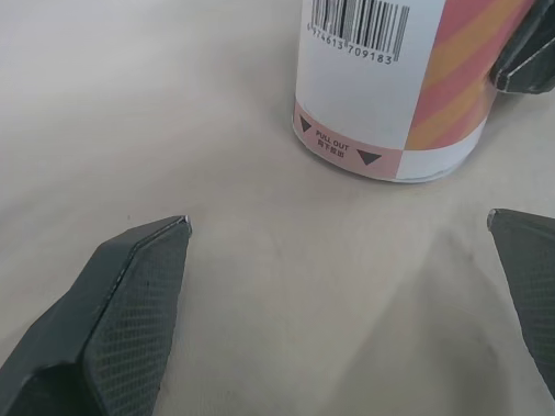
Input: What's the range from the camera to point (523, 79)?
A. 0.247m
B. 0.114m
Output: B. 0.114m
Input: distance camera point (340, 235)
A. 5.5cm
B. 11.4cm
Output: B. 11.4cm
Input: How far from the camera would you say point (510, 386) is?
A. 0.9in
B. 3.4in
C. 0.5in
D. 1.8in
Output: B. 3.4in
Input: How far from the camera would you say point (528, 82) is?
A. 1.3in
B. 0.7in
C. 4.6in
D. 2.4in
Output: C. 4.6in
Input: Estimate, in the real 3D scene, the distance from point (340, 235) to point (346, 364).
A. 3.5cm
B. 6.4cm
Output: A. 3.5cm
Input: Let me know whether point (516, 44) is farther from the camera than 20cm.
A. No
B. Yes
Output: A. No
